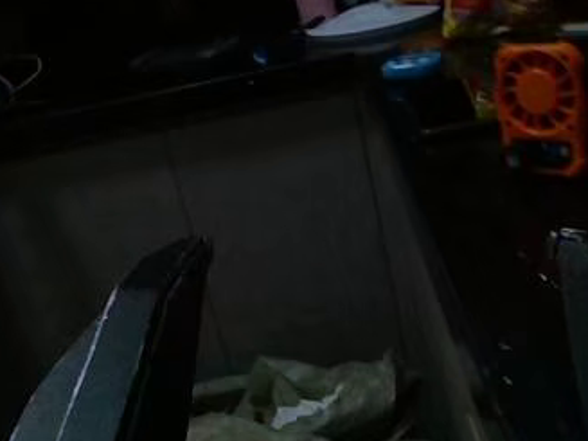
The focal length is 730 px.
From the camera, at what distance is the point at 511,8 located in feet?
2.85

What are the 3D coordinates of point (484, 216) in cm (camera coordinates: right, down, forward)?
(11.1, -0.3, 42.2)

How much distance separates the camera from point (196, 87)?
1.03m

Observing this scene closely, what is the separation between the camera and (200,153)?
107.3 centimetres

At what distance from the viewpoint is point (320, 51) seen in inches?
41.54

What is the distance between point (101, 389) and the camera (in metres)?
0.08

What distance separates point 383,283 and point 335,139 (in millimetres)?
252

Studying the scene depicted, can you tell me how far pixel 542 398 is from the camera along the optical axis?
0.893 ft

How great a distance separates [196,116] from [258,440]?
45.4 centimetres

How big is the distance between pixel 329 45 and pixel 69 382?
40.94 inches

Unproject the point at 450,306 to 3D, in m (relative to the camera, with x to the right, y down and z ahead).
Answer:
(0.076, 0.041, 0.356)

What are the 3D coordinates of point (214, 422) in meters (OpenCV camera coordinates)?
(-0.095, 0.240, 0.910)

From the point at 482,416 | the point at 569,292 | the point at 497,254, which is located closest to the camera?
the point at 569,292

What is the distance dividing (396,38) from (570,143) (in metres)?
0.66

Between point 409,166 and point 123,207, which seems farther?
point 123,207

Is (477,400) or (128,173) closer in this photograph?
(477,400)

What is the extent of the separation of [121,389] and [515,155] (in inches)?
15.92

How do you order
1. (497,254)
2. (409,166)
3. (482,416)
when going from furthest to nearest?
(409,166) > (497,254) > (482,416)

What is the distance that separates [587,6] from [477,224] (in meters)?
0.62

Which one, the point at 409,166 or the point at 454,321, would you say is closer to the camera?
the point at 454,321

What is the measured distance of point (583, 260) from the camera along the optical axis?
10.1 centimetres

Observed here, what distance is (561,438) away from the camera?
0.25m

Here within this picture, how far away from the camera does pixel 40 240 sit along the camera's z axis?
1122 mm
